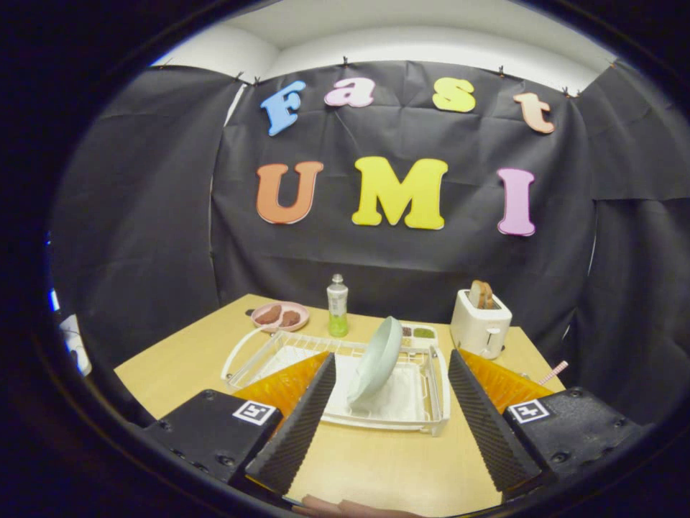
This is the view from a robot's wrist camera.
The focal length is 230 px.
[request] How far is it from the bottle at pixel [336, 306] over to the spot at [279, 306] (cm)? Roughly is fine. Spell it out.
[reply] twenty-eight centimetres
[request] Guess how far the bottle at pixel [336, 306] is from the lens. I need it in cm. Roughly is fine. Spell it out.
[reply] sixty-seven centimetres
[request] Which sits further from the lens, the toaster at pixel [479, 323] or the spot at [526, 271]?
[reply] the spot at [526, 271]
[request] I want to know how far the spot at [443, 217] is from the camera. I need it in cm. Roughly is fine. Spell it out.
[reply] eighty centimetres
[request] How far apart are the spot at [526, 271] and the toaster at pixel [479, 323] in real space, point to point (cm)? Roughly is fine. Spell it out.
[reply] forty-seven centimetres
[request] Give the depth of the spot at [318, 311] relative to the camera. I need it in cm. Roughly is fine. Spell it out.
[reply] eighty-eight centimetres
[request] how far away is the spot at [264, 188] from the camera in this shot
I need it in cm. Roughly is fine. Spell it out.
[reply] ninety-four centimetres
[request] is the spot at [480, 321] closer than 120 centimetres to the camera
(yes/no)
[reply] yes
